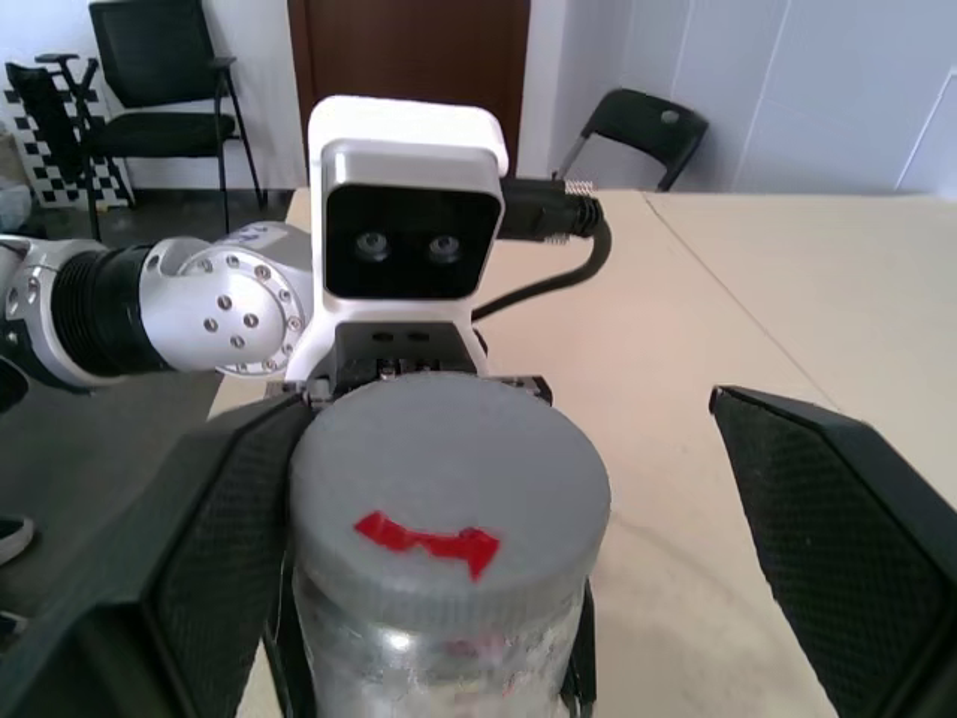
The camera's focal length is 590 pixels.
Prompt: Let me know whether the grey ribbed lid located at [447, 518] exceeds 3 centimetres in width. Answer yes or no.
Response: Yes

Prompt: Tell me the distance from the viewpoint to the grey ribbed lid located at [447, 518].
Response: 7.6 centimetres

